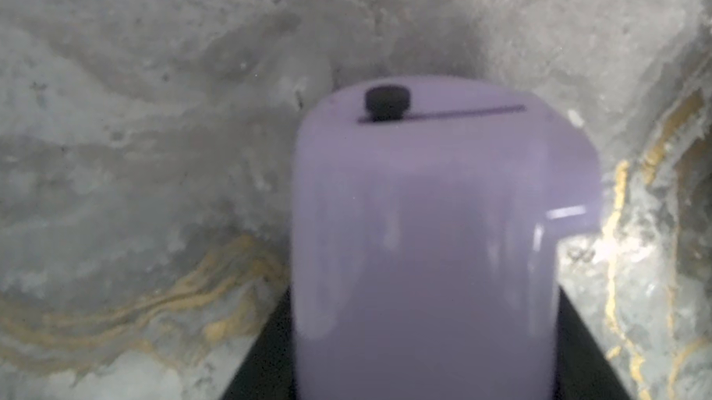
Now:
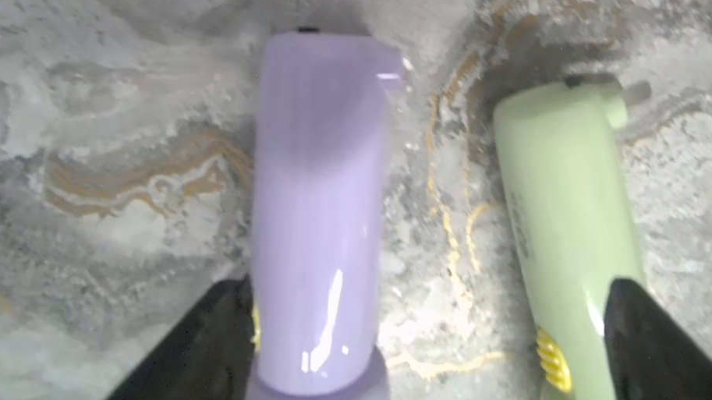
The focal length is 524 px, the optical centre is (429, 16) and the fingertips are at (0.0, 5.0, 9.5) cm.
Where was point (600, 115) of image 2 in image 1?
out of view
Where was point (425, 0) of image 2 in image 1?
[609, 3]
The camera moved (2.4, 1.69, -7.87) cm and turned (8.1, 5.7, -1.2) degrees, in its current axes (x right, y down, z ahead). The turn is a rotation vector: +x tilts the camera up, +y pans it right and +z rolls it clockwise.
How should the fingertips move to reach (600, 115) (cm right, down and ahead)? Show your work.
In image 1: out of view, so can't triangulate
Depth by eye ≈ 15.4 cm
Right of the camera ≈ 5.0 cm
Down from the camera ≈ 2.7 cm
Offset = (right, down, depth) - fingertips = (5.0, 2.7, 15.4) - (0.0, 5.0, 9.5) = (5.0, -2.3, 5.9) cm
Is that point where the fingertips would close? no
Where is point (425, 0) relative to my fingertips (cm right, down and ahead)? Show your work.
In image 1: (609, 3)
Lens distortion: small
Corrected for the turn = (609, 3) rotated by (-8.1, -5.7, 1.2) degrees = (553, 80)
Parallax in x = 553 - 425 = 128 px
Pixels from centre = 553 - 429 = 124 px
Depth = (focal length * move right - pixels from centre * move ahead) / parallax = (524 * 2.4 - 124 * (-7.87)) / 128 = (1257.6 - (-975.88)) / 128 = 2233.48 / 128 = 17.4 cm
Right of the camera = (x - centre x) * depth / focal length = (425 - 429) * 17.4 / 524 = -0.1 cm
Down from the camera = (y - centre y) * depth / focal length = (0 - 16) * 17.4 / 524 = -0.5 cm
Offset = (right, down, depth) - fingertips = (-0.1, -0.5, 17.4) - (0.0, 5.0, 9.5) = (-0.1, -5.5, 7.9) cm
Is that point where the fingertips would close? no
